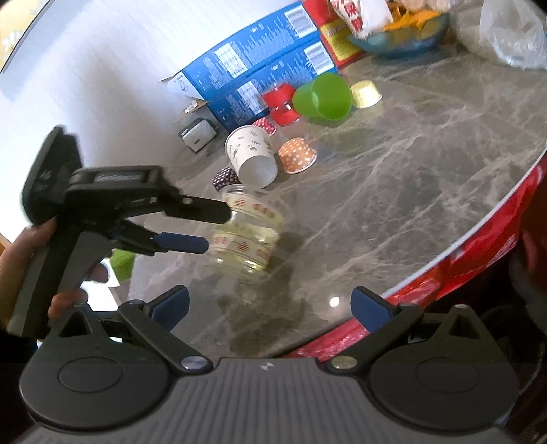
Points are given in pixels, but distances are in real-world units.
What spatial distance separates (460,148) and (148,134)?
2.785 feet

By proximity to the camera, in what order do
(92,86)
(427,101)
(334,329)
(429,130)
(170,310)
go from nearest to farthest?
(170,310) → (334,329) → (429,130) → (427,101) → (92,86)

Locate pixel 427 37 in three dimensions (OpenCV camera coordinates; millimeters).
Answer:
(281, -348, 296)

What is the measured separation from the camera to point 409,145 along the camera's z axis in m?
0.24

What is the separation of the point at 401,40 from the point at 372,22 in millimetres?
69

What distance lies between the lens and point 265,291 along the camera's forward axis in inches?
9.08

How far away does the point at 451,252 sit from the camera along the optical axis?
151mm

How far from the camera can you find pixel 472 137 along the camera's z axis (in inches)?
7.49

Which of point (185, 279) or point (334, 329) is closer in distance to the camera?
point (334, 329)

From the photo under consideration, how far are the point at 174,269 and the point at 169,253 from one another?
0.167ft

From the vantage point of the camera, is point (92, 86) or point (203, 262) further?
point (92, 86)

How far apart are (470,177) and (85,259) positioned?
1.119 feet

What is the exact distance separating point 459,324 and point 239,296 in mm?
204

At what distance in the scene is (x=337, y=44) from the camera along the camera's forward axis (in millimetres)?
488

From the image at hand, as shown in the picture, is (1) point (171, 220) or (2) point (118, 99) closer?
(1) point (171, 220)

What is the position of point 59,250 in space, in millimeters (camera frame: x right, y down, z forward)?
(-169, 16, 150)

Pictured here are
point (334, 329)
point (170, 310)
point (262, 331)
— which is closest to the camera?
point (170, 310)

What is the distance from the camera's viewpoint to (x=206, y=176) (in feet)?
1.64

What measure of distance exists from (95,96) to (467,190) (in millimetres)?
961

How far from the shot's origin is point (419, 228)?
0.586 feet

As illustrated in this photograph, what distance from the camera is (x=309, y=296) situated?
20.2 cm

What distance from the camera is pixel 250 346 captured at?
201mm

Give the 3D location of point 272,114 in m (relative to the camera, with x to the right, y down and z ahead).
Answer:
(0.002, -0.217, 0.444)
